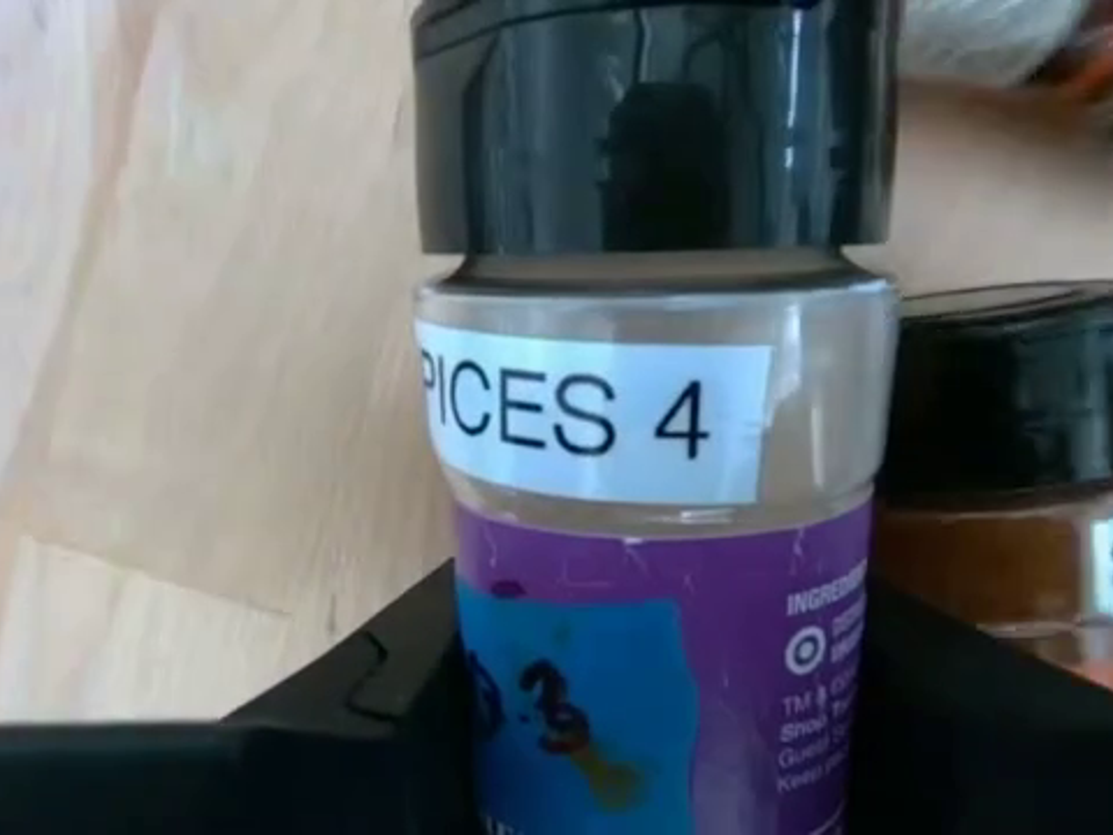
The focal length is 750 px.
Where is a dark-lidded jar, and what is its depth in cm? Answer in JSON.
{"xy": [657, 328], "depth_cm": 5.5}
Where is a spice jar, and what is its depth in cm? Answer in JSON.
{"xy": [1028, 502], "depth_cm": 8.3}
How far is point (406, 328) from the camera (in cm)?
12.1
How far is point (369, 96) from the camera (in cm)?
11.4
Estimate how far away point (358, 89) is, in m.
0.114
